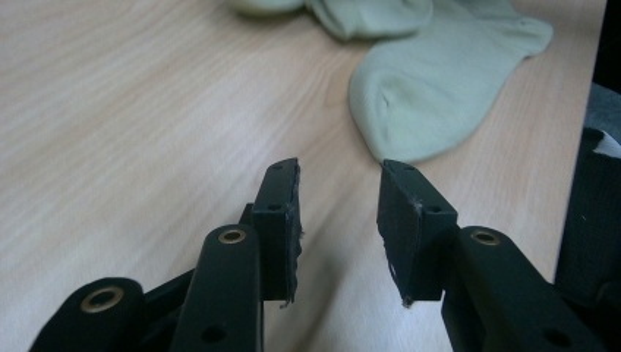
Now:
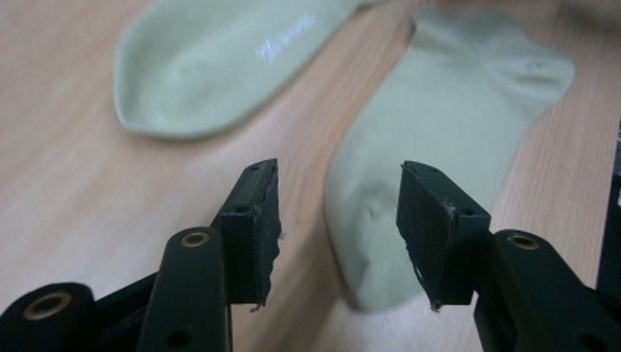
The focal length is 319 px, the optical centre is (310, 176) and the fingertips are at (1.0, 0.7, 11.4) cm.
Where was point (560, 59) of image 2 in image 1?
[540, 21]
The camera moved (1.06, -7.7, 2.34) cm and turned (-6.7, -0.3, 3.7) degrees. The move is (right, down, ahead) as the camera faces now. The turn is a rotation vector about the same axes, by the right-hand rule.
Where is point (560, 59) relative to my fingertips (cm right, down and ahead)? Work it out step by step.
Same point in image 1: (540, 21)
Lens distortion: small
With the camera's turn undone = (540, 21) rotated by (6.7, 0.3, -3.7) degrees = (546, -45)
Shift in y = -45 − 59 = -104 px
Pixels from centre = -45 − 176 = -221 px
Depth = (focal length × move down − pixels from centre × move ahead) ÷ shift = (319 × (-7.7) − (-221) × 2.34) ÷ (-104) = (-2456.3 − (-517.14)) ÷ (-104) = -1939.16 ÷ (-104) = 18.6 cm
Right of the camera = (x − centre x) × depth ÷ focal length = (560 − 310) × 18.6 ÷ 319 = 14.6 cm
Down from the camera = (y − centre y) × depth ÷ focal length = (59 − 176) × 18.6 ÷ 319 = -6.8 cm
Offset = (right, down, depth) − fingertips = (14.6, -6.8, 18.6) − (1.0, 0.7, 11.4) = (13.6, -7.5, 7.2) cm
Is that point where the fingertips would close? no
